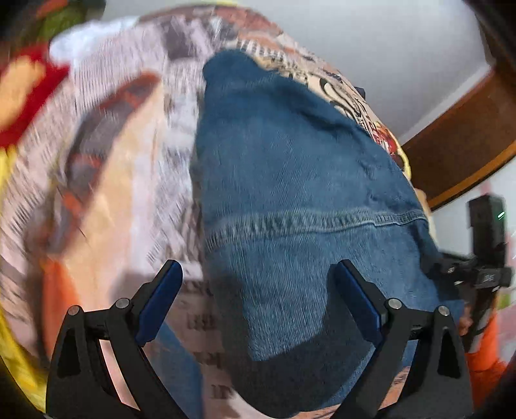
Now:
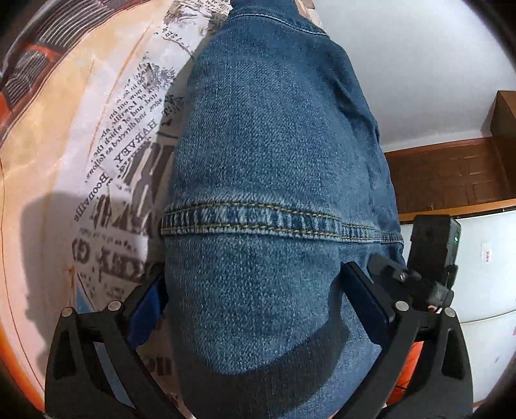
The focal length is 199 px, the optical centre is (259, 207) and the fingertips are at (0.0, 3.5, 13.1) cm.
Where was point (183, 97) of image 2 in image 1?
[194, 167]
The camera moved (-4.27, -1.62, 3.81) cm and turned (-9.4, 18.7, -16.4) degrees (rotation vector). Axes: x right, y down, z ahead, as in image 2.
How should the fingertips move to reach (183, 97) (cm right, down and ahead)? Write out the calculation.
In image 1: (194, 167)
Lens distortion: too large to triangulate
Estimated depth: about 11.1 cm
Right of the camera: about -5.1 cm
Down from the camera: about -7.4 cm
Offset = (right, down, depth) - fingertips = (-5.1, -7.4, 11.1) - (0.0, 3.5, 13.1) = (-5.1, -10.9, -2.0) cm
Is that point where the fingertips would close? no
